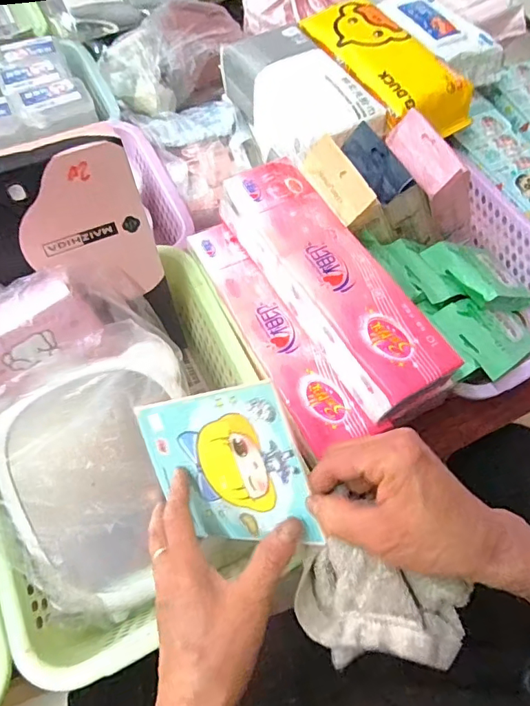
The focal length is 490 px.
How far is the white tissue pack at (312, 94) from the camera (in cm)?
59.1
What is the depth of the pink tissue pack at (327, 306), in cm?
44.6
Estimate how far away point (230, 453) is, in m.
0.346
